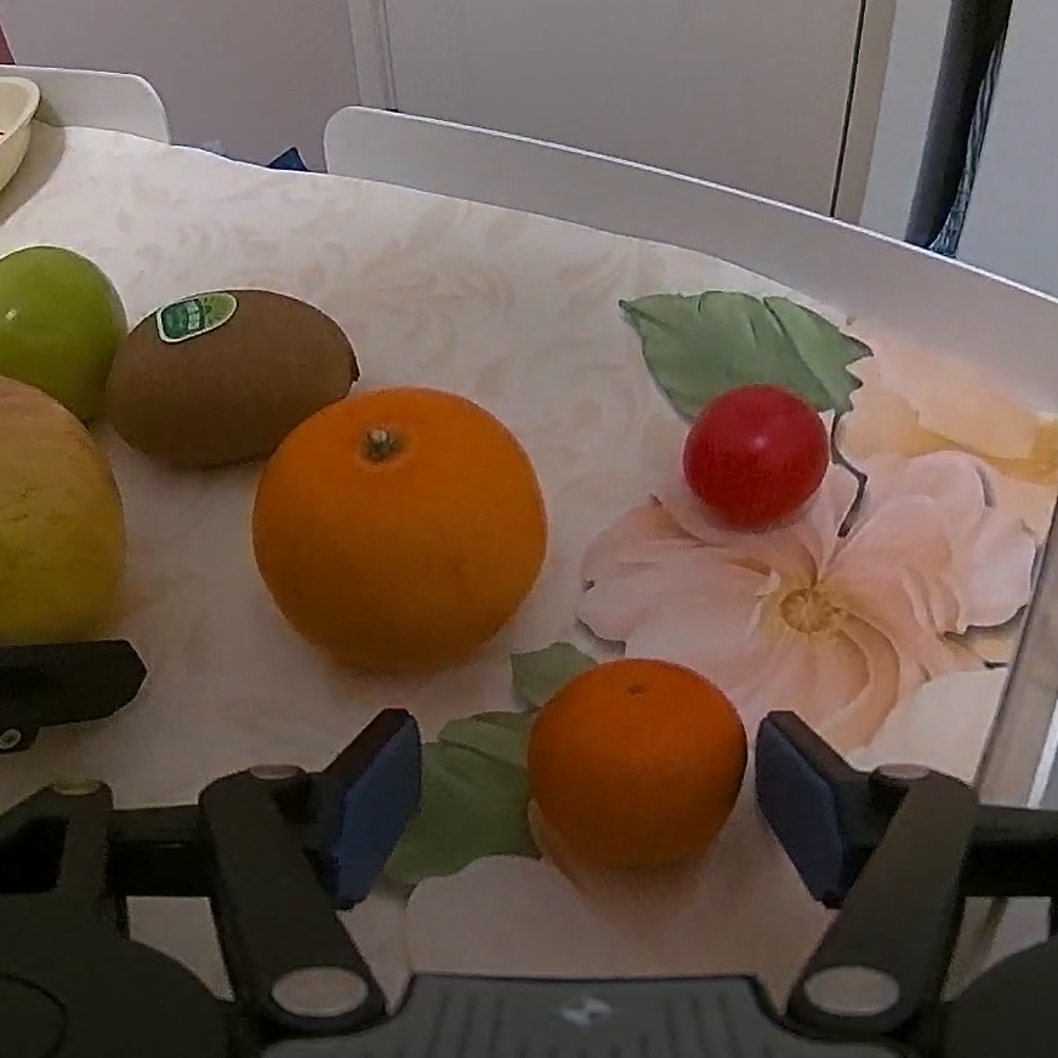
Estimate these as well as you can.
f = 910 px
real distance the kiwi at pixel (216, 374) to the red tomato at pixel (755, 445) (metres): 0.126
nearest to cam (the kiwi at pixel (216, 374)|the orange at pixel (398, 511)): orange
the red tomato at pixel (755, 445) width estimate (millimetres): 33
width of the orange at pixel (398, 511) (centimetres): 5.7
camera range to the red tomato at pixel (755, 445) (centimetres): 19.6
